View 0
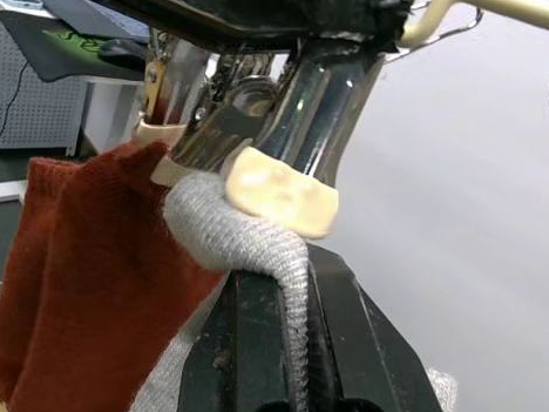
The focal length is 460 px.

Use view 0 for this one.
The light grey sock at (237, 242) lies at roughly eight centimetres from the camera.
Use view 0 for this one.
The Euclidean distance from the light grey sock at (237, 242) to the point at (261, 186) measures one centimetre.
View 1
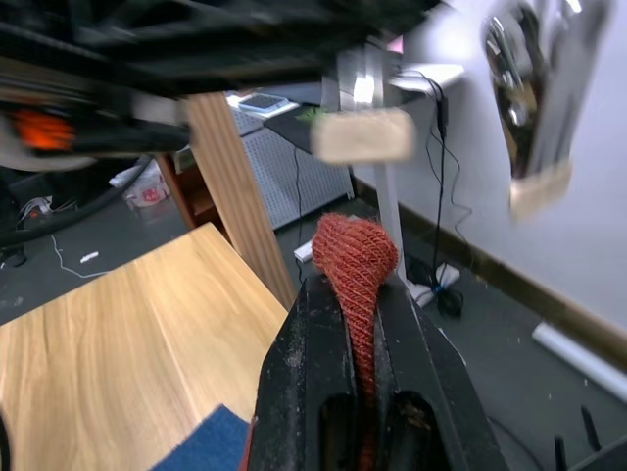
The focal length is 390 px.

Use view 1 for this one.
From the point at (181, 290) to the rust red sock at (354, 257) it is thirty-seven centimetres.
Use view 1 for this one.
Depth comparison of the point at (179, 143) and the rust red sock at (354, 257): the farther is the point at (179, 143).
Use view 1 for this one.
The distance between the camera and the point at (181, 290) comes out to forty centimetres.
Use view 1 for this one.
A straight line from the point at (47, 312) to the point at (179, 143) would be forty-two centimetres long.
